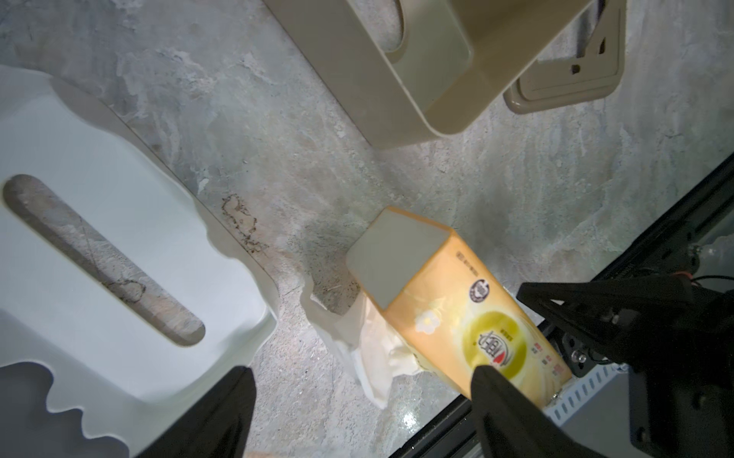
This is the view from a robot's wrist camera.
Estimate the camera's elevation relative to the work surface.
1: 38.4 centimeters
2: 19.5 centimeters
2: 19.5 centimeters
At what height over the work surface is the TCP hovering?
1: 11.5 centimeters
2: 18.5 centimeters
1: 11.5 centimeters
